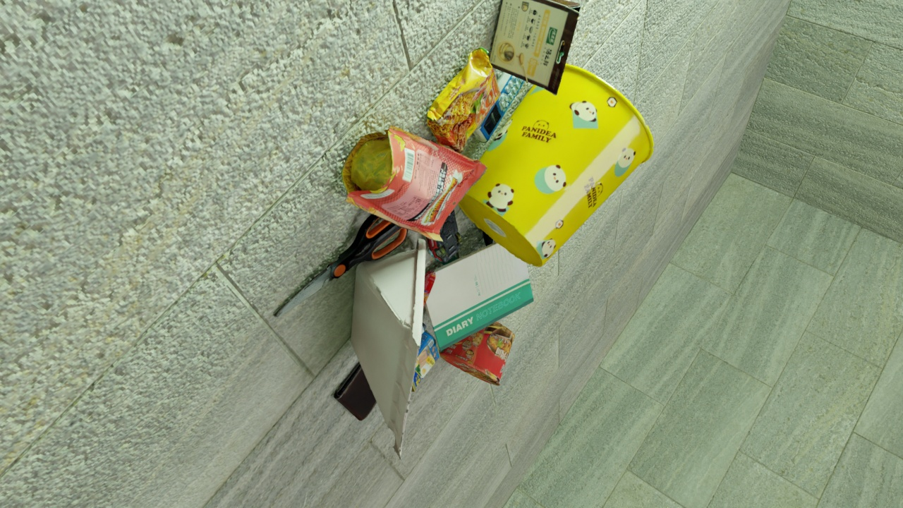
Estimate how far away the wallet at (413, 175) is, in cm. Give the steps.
Edge pixels: (421, 145), (390, 213)
Real size ~ 10.2 cm
Size in pixels = sqrt((421 - 390)**2 + (213 - 145)**2) = 75 px
Focal length ~ 650 px
Distance = focal length * real size / size in pixels = 650 * 10.2 / 75 = 88.4 cm
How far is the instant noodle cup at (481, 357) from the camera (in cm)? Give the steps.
Edge pixels: (440, 352), (500, 380)
Real size ~ 13.6 cm
Size in pixels = sqrt((500 - 440)**2 + (380 - 352)**2) = 66 px
Distance = focal length * real size / size in pixels = 650 * 13.6 / 66 = 133.9 cm
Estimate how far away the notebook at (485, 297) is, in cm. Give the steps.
Edge pixels: (429, 315), (527, 265)
Real size ~ 19.5 cm
Size in pixels = sqrt((527 - 429)**2 + (315 - 265)**2) = 110 px
Distance = focal length * real size / size in pixels = 650 * 19.5 / 110 = 115.2 cm
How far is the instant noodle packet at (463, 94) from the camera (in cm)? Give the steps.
Edge pixels: (491, 65), (436, 140)
Real size ~ 13.0 cm
Size in pixels = sqrt((491 - 436)**2 + (140 - 65)**2) = 93 px
Distance = focal length * real size / size in pixels = 650 * 13.0 / 93 = 90.9 cm
